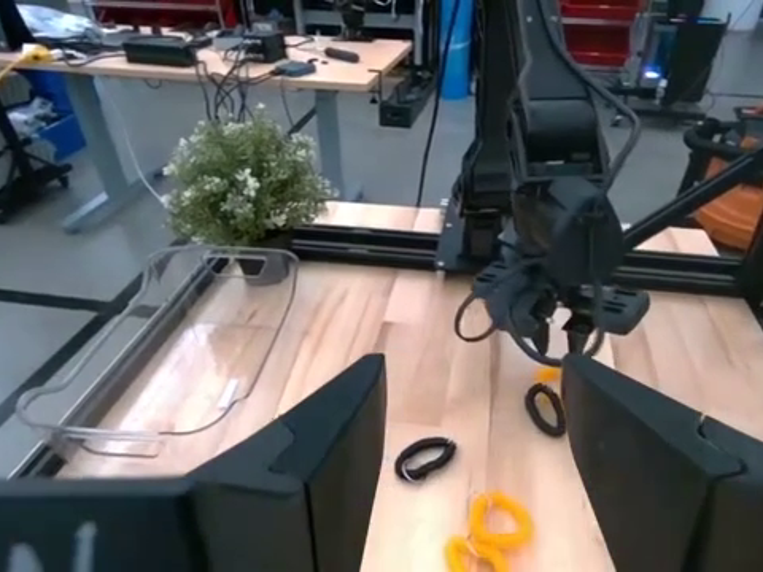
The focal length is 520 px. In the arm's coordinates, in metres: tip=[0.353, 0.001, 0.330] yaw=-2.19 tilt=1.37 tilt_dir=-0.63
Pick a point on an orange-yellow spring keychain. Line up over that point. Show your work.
Orange-yellow spring keychain: pixel (484, 545)
Spot straight below the gripper: below the image
Error right in the image ≈ 0.042 m
Error up in the image ≈ 0.160 m
Image right, in the arm's axes = (cos(yaw), sin(yaw)) = (cos(-2.19), sin(-2.19)) = (-0.580, -0.814)
Image up, in the arm's axes = (-sin(yaw), cos(yaw)) = (0.814, -0.580)
Move = error right * image right + error up * image up = 0.042 * (-0.580, -0.814) + 0.160 * (0.814, -0.580) = (0.106, -0.127) m
Target = tip + move = (0.353, 0.001) + (0.106, -0.127) = (0.459, -0.126) m
Distance to move = sqrt(0.106^2 + (-0.127)^2) = 0.165 m
Lined up before moving (within 0.02 m)? 0.165 >= 0.02, so no
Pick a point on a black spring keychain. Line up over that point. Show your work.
Black spring keychain: pixel (550, 429)
Spot straight below the gripper: below the image
Error right in the image ≈ 0.117 m
Error up in the image ≈ 0.276 m
Image right, in the arm's axes = (cos(yaw), sin(yaw)) = (cos(-2.19), sin(-2.19)) = (-0.580, -0.814)
Image up, in the arm's axes = (-sin(yaw), cos(yaw)) = (0.814, -0.580)
Move = error right * image right + error up * image up = 0.117 * (-0.580, -0.814) + 0.276 * (0.814, -0.580) = (0.157, -0.255) m
Target = tip + move = (0.353, 0.001) + (0.157, -0.255) = (0.510, -0.254) m
Distance to move = sqrt(0.157^2 + (-0.255)^2) = 0.299 m
Lined up before moving (within 0.02 m)? 0.299 >= 0.02, so no
